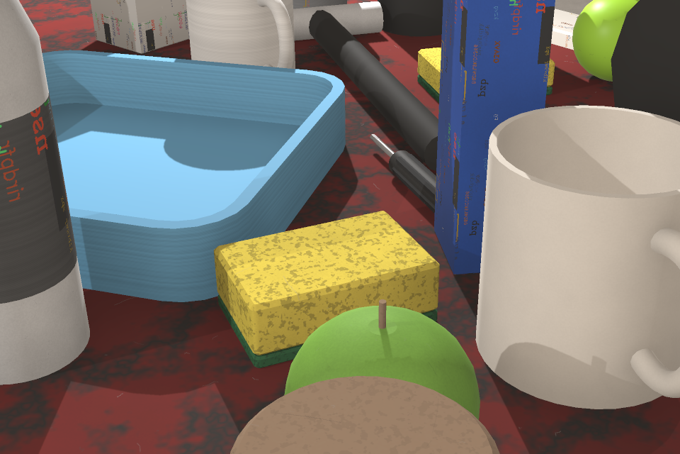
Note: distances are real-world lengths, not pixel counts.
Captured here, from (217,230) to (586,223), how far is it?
0.176 m

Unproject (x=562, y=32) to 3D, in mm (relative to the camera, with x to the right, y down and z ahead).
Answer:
(387, -338, 1609)

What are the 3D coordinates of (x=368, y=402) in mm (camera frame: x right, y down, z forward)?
(6, 38, 200)

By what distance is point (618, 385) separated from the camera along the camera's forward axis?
1.201 feet

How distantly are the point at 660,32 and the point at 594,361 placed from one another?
0.479 feet

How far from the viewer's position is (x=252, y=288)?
395mm

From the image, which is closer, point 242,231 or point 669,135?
point 669,135

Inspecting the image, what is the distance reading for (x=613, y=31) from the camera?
66.7 centimetres

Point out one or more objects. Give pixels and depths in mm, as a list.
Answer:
- hammer (370, 69): 665 mm
- mug (242, 32): 652 mm

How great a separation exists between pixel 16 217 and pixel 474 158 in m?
0.204

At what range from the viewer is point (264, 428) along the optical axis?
19.3 centimetres

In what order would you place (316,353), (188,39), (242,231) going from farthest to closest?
(188,39)
(242,231)
(316,353)

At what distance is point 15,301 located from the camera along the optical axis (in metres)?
0.374

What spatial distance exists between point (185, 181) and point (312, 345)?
0.261 m

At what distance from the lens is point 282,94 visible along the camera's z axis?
62.3 centimetres

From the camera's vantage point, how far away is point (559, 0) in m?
3.851

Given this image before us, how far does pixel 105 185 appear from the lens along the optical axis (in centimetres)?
55.2

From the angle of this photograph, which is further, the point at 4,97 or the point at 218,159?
the point at 218,159
